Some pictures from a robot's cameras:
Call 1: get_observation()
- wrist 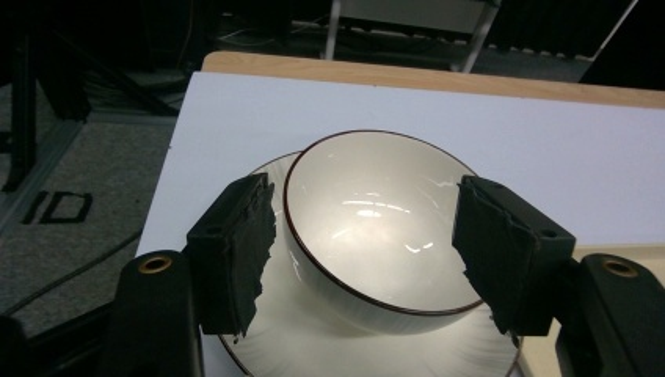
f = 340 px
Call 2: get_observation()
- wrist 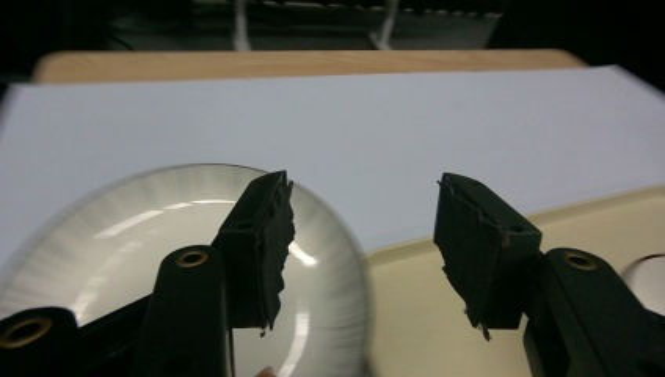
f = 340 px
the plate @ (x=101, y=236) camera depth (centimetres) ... 19.9
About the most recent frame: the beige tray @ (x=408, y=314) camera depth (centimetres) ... 21.3
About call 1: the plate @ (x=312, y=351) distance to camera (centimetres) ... 17.3
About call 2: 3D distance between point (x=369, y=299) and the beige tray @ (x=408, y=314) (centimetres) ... 4.0
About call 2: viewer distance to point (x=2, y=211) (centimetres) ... 22.1
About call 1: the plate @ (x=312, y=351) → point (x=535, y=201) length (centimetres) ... 23.6
